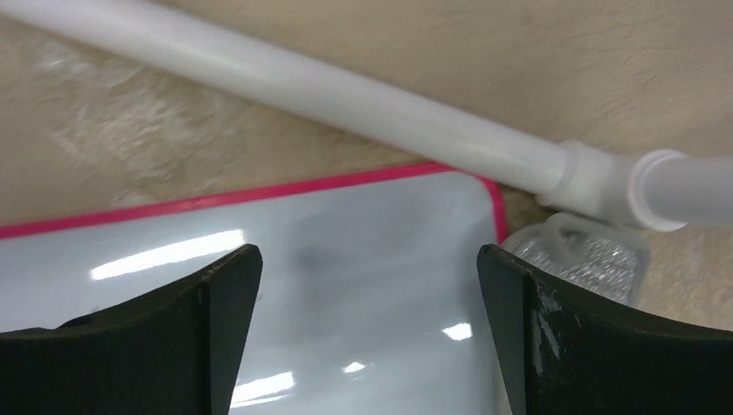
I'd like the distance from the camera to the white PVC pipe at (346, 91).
I'd estimate 16.2 cm.
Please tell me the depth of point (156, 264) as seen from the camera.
That's 17.6 cm.
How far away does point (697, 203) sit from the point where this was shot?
Its depth is about 13.8 cm.
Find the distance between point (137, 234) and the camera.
Looks like 17.5 cm.
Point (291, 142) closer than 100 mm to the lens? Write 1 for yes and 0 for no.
0
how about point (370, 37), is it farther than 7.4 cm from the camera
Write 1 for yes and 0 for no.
1
